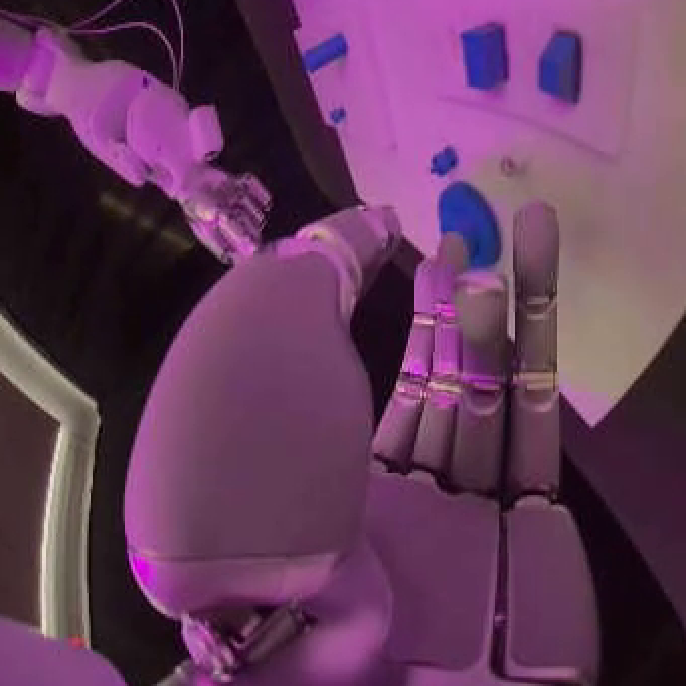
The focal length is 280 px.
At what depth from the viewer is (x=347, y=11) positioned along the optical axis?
0.514ft

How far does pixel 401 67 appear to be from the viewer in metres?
0.15

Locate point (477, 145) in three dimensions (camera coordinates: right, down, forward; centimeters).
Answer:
(8.5, -9.8, 13.9)

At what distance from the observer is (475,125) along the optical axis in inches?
5.11

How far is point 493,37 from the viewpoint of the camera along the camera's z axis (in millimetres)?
76

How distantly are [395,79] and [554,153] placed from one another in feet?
0.43

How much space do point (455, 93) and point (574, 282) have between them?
0.12m

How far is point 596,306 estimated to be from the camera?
0.11 metres

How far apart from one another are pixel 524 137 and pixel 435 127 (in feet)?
0.25

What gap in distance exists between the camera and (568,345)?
151mm

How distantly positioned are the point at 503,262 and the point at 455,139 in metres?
0.08

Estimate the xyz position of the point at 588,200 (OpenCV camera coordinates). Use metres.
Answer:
(0.118, -0.052, 0.089)

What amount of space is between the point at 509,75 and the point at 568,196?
0.186 ft

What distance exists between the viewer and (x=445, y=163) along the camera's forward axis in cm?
16.4

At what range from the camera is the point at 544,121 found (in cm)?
8.6

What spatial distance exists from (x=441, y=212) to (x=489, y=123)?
0.07 metres

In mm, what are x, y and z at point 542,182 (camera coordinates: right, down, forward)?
(107, -67, 110)

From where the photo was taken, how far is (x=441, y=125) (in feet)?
0.51
